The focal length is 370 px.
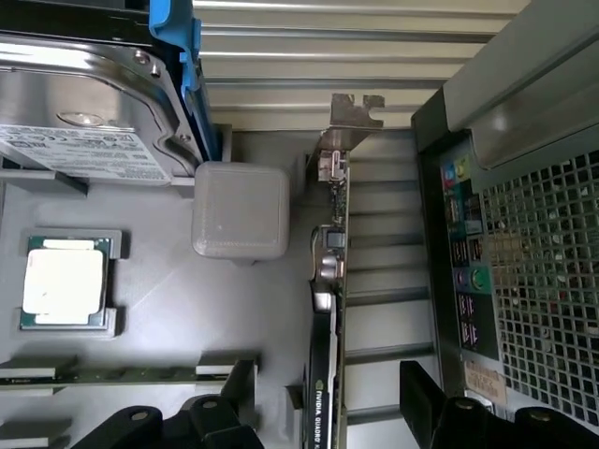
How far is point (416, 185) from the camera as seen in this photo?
27.2 cm

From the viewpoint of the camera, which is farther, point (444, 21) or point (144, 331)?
point (444, 21)

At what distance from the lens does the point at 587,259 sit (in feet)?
0.493

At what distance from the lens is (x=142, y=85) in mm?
113

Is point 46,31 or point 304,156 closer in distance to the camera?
point 46,31

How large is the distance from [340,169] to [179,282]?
12.8 cm

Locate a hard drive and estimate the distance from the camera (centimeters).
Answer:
[76,104], 12.3 centimeters

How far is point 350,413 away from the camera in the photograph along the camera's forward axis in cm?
24.9

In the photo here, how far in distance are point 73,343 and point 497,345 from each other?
0.816 ft

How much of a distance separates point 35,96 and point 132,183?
110mm

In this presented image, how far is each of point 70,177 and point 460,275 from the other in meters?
0.249

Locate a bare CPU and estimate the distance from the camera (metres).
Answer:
(65, 283), 0.209 metres

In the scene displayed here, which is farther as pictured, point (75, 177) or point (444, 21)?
point (444, 21)

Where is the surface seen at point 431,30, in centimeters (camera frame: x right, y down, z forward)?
(10.7, -15.9, 29.2)

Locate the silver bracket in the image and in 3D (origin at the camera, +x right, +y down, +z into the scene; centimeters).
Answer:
(355, 111), at (2.0, -4.1, 12.9)

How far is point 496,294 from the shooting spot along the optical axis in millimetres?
210

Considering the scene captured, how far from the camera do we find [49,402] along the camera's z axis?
211 mm

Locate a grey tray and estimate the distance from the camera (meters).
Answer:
(160, 327), 0.228 meters

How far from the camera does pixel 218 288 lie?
0.237 m

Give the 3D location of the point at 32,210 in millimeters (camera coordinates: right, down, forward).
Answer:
(-164, -11, 225)

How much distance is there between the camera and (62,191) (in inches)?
8.60
